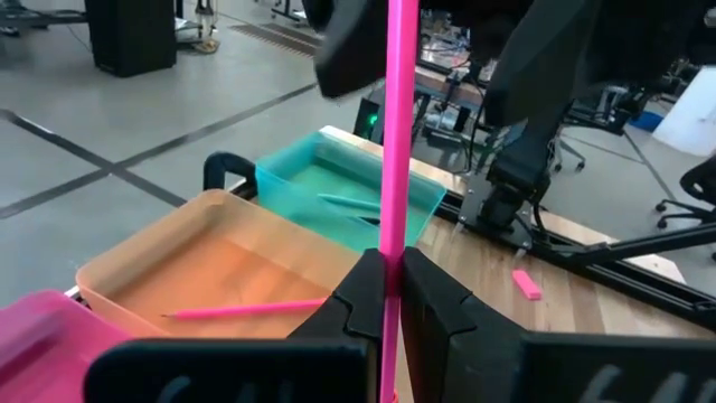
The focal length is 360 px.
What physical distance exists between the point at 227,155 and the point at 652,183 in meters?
4.110

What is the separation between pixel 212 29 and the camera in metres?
3.626

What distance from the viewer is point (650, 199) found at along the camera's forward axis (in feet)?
10.060

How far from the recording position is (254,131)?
2.569m

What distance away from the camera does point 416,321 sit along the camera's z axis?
0.254 feet

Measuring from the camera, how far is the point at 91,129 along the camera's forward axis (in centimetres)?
213.8

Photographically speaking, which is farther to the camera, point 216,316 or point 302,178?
point 302,178

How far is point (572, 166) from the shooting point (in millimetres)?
3309

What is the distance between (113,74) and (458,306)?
3499 millimetres

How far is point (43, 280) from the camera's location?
1.297 metres

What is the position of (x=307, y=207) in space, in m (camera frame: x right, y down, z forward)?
(-0.076, 0.004, 0.515)

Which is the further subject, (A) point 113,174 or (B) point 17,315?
(A) point 113,174

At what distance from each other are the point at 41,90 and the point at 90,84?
28.7 cm

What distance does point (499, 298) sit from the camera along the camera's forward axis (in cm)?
51.4

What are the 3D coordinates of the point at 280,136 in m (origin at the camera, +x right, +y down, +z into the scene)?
(-0.575, -0.491, 2.592)

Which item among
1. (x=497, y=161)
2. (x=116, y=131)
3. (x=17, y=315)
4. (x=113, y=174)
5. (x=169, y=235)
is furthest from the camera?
(x=116, y=131)

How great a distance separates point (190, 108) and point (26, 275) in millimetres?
1663
